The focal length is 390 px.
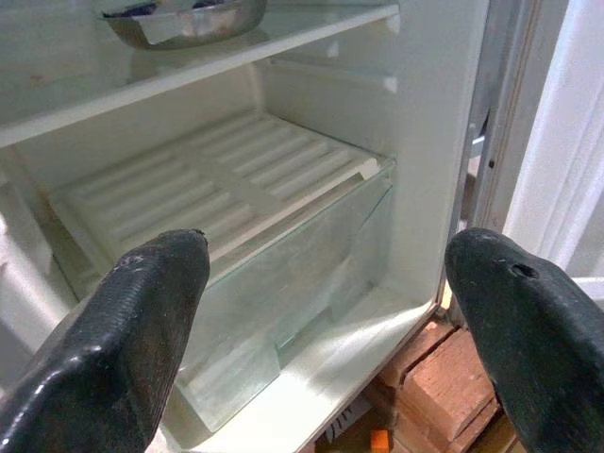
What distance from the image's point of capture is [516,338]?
7.1 cm

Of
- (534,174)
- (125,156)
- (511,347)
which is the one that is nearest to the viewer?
(511,347)

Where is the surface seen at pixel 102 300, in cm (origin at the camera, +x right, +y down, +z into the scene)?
(-3.4, 1.2, 6.3)

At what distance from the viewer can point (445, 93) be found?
0.405 m

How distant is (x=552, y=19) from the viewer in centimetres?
31.3

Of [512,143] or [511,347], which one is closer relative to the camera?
[511,347]

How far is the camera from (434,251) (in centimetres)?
53.0

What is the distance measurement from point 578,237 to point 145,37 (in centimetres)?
43.0

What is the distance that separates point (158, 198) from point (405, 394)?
453 mm

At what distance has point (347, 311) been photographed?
580 mm

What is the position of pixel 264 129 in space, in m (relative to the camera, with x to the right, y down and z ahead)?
(-0.059, -0.138, 0.546)

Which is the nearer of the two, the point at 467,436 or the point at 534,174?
the point at 534,174

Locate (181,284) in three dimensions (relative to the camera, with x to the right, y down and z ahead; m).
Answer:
(-0.027, 0.013, 0.083)

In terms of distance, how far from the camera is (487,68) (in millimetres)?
366

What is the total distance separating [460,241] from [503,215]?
1.278ft

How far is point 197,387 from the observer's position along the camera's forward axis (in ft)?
1.323

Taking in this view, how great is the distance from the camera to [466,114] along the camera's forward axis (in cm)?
40.3

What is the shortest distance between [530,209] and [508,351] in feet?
1.245

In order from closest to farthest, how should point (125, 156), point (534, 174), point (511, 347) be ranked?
point (511, 347) < point (534, 174) < point (125, 156)

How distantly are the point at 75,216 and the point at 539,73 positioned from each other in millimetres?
482

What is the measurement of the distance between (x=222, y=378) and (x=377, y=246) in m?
0.281

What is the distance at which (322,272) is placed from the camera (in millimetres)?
490

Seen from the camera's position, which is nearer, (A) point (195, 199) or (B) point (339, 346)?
(A) point (195, 199)
